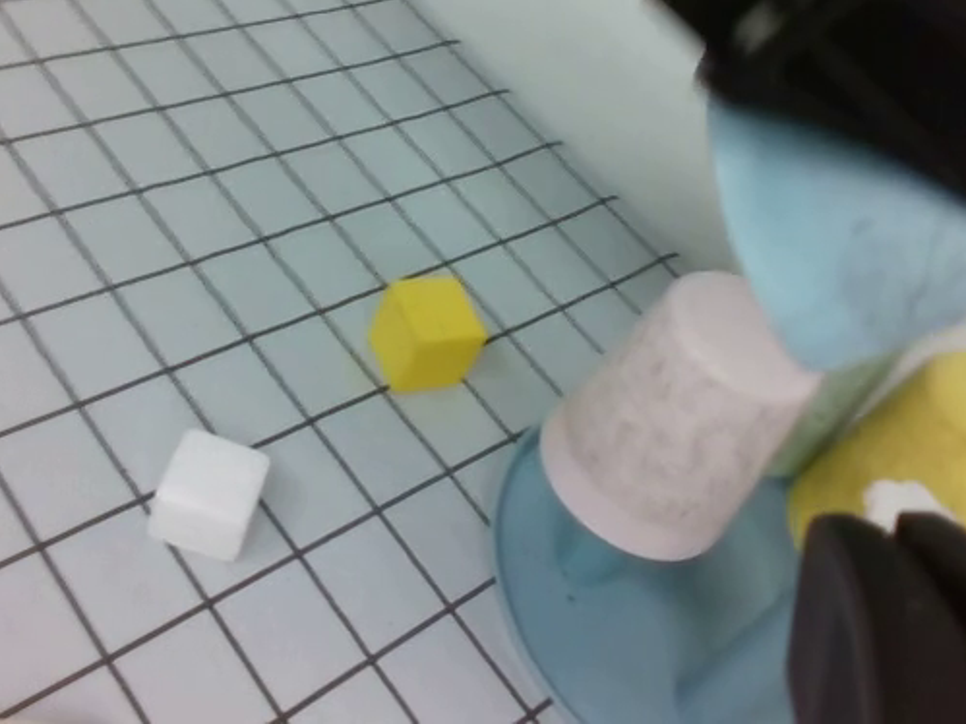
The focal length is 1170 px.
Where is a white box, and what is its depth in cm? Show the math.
Pixel: (213, 481)
Opposite edges: (189, 549), (226, 441)
Size in pixels = √((226 − 189)² + (549 − 441)²) = 114 px
True size ≈ 3.9 cm
Depth = focal length × true size / size in pixels = 1170 × 3.9 / 114 = 40.0 cm
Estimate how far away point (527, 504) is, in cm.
46.3
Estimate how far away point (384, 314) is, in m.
0.491
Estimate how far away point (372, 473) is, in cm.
45.7
